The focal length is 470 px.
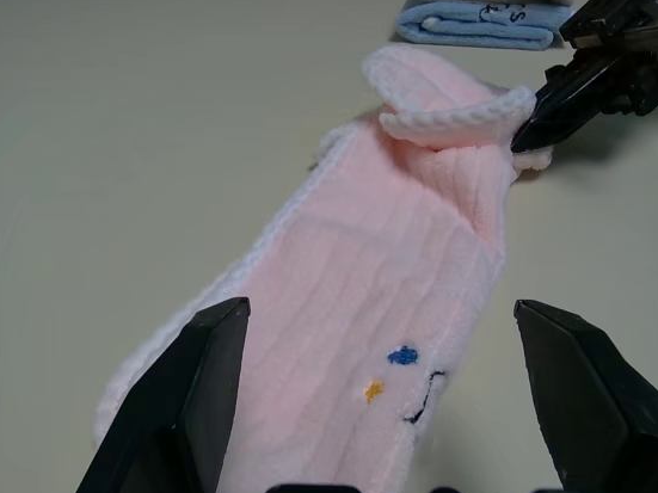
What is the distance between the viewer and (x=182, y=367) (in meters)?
0.087

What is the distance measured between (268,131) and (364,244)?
17.0 cm

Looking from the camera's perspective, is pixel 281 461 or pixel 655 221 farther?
pixel 655 221

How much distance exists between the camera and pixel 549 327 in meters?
0.101

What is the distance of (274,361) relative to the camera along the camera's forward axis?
0.181 meters

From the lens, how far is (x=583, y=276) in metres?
0.224

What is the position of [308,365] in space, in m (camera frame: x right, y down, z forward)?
(-0.008, 0.046, 0.178)

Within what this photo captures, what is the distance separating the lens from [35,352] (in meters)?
0.207

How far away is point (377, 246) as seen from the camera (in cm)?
22.9

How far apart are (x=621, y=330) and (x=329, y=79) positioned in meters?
0.336

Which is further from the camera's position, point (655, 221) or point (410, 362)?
point (655, 221)

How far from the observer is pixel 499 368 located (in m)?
0.187

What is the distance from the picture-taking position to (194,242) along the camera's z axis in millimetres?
262

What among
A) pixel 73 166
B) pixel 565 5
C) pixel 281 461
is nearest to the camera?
pixel 281 461

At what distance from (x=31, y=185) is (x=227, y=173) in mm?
133

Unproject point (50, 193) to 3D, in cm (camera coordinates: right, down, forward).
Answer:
(-18.1, -3.4, 31.2)

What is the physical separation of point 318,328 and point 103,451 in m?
0.125

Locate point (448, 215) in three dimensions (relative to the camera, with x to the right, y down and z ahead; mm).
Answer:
(63, -16, 251)

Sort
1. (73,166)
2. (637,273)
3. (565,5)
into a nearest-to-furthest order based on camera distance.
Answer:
(637,273) < (73,166) < (565,5)

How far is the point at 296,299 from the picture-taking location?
20.4 cm

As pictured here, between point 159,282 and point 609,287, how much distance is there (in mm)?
218

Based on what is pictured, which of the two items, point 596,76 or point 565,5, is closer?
point 596,76

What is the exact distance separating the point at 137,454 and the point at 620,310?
0.209 meters
